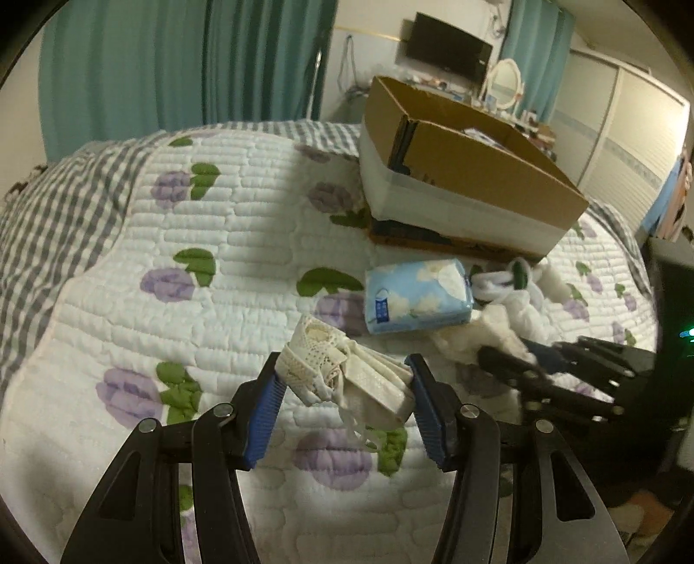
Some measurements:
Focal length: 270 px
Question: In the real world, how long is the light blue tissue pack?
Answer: About 7.0cm

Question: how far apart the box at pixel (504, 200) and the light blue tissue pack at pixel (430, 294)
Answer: About 9.5cm

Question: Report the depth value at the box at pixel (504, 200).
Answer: About 16.4cm

